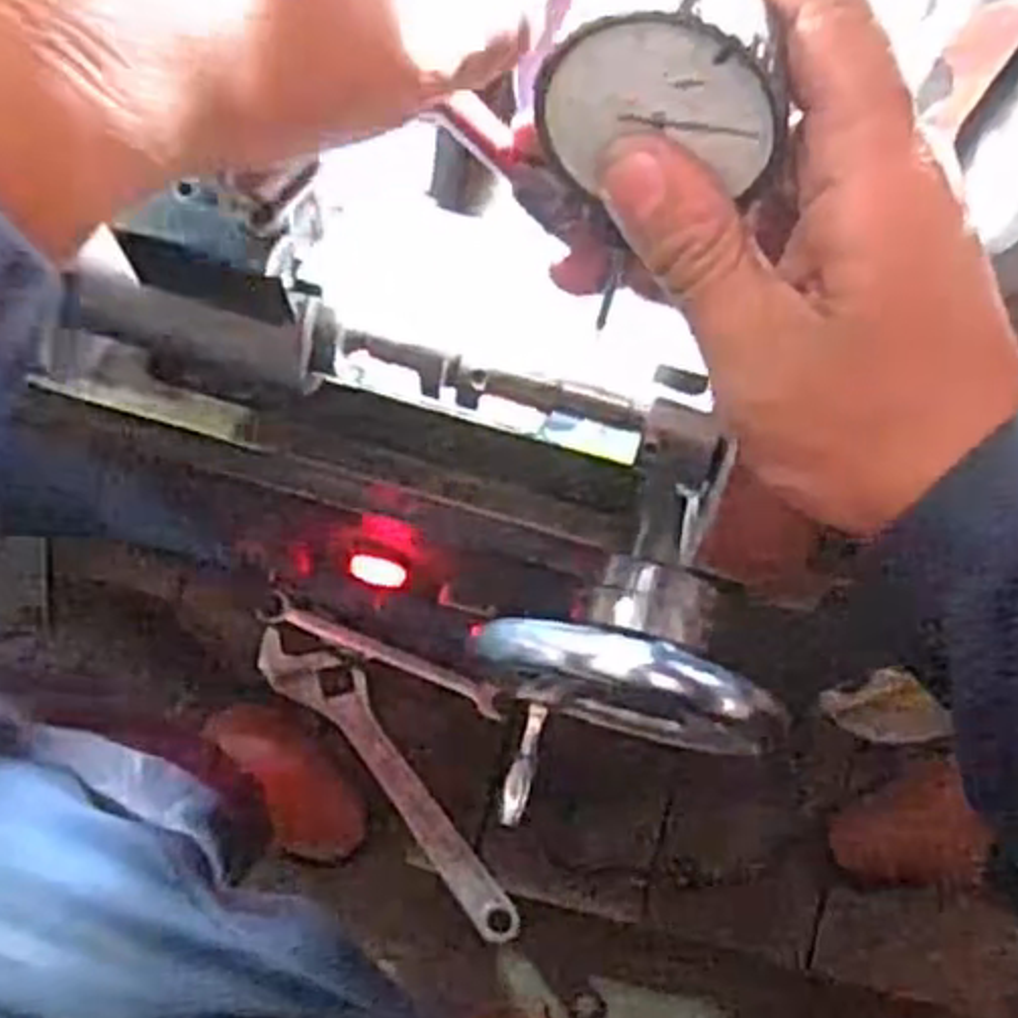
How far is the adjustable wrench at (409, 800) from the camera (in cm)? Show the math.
Edge pixels: (268, 625), (522, 927)
Actual size across the line of sight ≈ 29.1 cm
Apparent size = √((522 - 268)² + (927 - 625)²) = 395 px
Focal length ≈ 1230 px
Depth = focal length · actual size / apparent size = 1230 · 29.1 / 395 = 90.6 cm
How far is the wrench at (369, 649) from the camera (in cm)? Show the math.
Edge pixels: (273, 609), (497, 706)
Actual size across the line of sight ≈ 18.4 cm
Apparent size = √((497 - 273)² + (706 - 609)²) = 244 px
Depth = focal length · actual size / apparent size = 1230 · 18.4 / 244 = 92.8 cm
